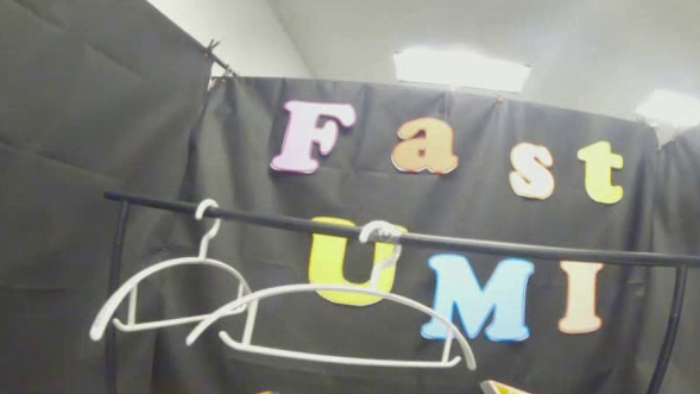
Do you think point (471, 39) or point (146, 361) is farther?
point (471, 39)

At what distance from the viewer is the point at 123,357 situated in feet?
3.167

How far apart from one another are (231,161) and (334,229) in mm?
1067

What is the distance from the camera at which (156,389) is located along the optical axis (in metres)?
1.043

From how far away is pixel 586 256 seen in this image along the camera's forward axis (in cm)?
39.5

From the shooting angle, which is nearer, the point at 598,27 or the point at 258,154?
the point at 258,154

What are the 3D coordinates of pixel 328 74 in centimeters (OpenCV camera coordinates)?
(-24.2, -150.1, 390.9)

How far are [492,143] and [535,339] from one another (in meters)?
0.836

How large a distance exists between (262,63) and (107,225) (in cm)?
204.9

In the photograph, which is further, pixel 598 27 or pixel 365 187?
pixel 598 27

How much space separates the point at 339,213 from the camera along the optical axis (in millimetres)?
1342

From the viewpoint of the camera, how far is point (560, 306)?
1.086m

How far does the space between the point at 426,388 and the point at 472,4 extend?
2754 millimetres

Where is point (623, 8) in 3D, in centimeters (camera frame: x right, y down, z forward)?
(183.4, -147.1, 177.1)

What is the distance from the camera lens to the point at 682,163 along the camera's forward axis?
98.1cm

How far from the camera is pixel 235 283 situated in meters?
1.220

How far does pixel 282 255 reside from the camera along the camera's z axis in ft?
4.232
